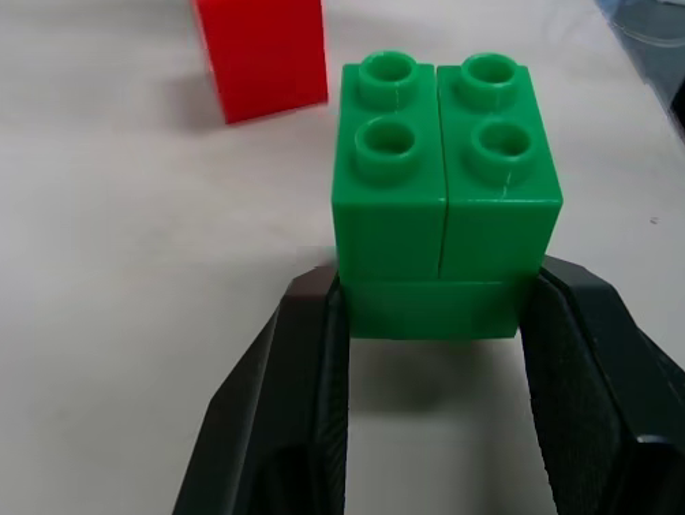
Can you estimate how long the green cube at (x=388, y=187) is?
~3.9cm

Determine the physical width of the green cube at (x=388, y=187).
~1.7cm

